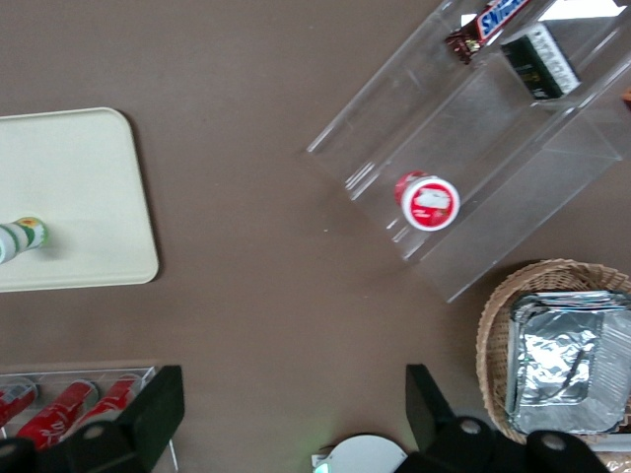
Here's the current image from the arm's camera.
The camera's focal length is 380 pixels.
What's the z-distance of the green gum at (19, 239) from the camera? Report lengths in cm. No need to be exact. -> 54 centimeters.
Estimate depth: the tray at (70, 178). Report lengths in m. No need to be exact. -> 0.56 meters.
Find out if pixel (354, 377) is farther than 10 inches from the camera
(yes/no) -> Yes.
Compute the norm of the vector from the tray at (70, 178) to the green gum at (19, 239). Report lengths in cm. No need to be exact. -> 11 centimeters.
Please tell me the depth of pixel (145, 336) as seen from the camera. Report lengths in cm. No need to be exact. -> 63 centimeters.
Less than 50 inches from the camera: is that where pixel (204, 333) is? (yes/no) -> Yes.
